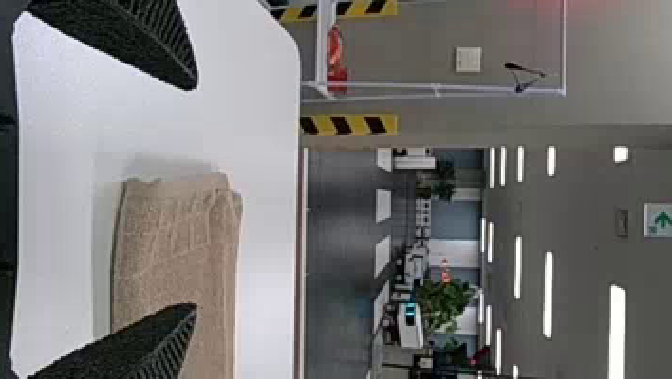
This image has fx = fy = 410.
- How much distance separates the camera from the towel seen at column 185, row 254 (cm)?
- 37.3 cm
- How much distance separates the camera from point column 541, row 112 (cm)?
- 197.3 cm
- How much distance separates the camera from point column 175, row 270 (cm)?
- 36.1 cm
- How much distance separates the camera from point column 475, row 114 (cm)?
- 206.1 cm
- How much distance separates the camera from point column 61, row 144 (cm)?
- 26.2 cm
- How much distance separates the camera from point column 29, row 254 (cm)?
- 24.4 cm
